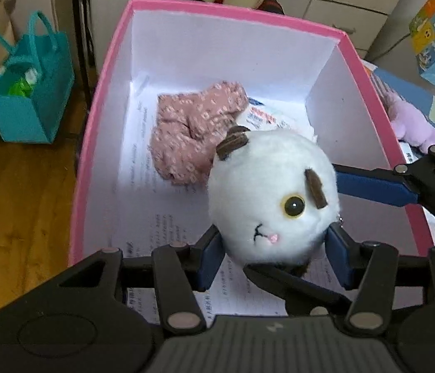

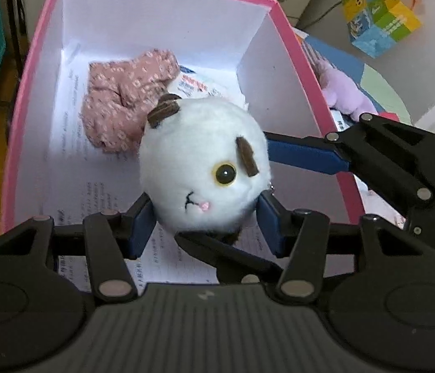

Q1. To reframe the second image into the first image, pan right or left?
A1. left

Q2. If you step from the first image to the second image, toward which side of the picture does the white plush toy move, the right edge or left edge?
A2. left edge

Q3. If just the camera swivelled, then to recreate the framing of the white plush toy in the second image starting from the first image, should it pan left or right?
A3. right

